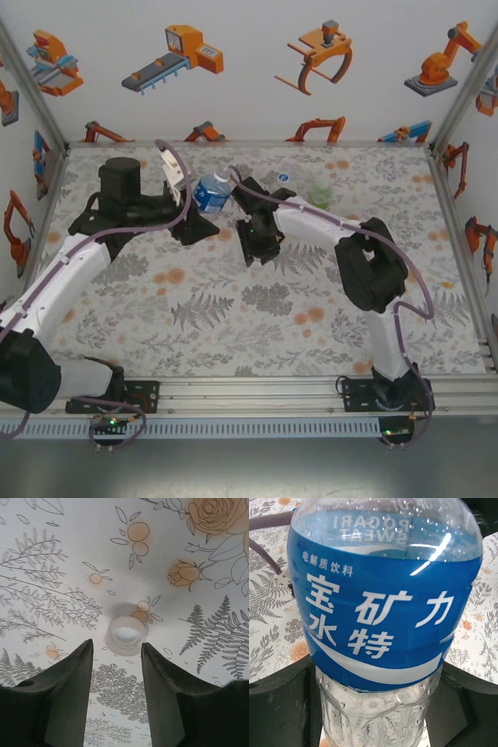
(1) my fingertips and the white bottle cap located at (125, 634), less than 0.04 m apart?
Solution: Yes
